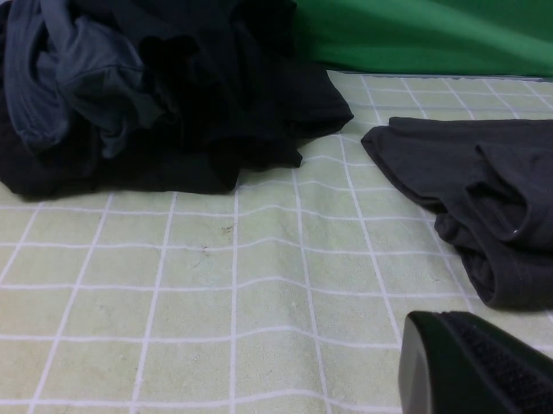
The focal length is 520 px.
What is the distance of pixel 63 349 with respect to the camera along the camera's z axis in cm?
27.8

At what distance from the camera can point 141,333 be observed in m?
0.290

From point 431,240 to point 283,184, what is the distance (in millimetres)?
120

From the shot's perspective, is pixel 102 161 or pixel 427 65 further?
pixel 427 65

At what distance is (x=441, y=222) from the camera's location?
0.364 meters

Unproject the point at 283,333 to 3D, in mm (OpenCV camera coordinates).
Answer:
(4, 71, 292)

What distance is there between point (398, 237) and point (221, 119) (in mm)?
152

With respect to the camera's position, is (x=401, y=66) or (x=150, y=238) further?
(x=401, y=66)

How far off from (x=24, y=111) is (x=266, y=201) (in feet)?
0.598

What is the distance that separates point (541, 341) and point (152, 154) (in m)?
0.283

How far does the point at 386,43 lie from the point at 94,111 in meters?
0.396

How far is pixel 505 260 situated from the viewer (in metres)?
0.317

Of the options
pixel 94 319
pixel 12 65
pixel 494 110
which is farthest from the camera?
pixel 494 110

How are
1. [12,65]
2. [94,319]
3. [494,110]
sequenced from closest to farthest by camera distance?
1. [94,319]
2. [12,65]
3. [494,110]

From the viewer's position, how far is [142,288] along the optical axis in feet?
1.048

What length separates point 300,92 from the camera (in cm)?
47.9

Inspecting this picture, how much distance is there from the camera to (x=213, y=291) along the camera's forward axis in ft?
1.047

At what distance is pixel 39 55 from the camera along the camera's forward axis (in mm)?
352

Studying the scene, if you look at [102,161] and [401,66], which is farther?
[401,66]

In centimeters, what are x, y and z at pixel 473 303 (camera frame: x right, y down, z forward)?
(12.0, 5.9, 32.7)

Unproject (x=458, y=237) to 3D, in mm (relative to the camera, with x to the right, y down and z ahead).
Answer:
(118, 20, 346)

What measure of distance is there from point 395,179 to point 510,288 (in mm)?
146

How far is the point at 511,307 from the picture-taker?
1.067ft
